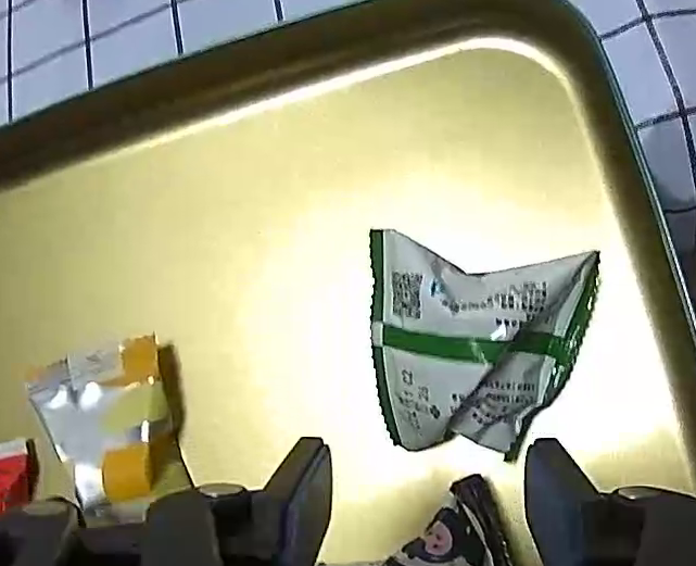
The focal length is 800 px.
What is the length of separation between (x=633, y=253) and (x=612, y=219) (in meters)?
0.012

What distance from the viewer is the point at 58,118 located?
26.8 cm

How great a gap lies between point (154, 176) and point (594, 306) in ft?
0.498

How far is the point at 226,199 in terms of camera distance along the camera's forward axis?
0.267 metres

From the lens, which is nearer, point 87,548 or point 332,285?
point 87,548

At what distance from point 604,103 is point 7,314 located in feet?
0.711

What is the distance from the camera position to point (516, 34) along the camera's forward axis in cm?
25.1

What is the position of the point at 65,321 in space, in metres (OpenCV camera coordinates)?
(-0.099, 0.014, 0.273)

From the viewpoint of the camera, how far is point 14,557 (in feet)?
0.264

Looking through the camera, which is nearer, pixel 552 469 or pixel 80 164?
pixel 552 469

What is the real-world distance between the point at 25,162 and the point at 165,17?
78 millimetres

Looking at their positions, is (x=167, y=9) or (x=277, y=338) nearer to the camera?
(x=277, y=338)

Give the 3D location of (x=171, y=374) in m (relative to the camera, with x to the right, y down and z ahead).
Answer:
(-0.058, 0.030, 0.260)

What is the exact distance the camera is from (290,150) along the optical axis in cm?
26.4

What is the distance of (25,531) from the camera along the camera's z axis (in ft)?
0.271

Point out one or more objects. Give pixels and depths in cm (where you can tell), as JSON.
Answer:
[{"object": "green-and-white packet", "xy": [482, 355]}, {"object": "tray", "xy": [216, 89], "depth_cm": 27.0}]

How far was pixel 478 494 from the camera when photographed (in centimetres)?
21.5

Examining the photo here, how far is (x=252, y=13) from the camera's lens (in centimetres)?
29.1
